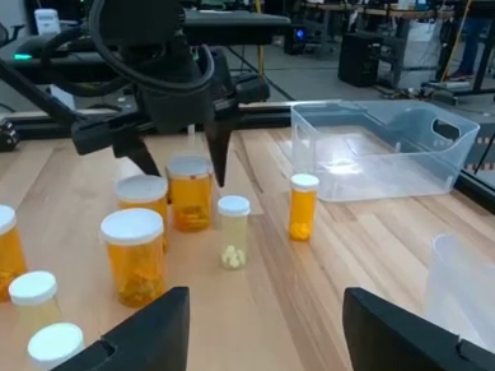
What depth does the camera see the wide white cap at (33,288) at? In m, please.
0.250 m
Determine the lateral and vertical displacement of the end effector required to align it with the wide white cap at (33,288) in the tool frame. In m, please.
0.133 m left and 0.065 m down
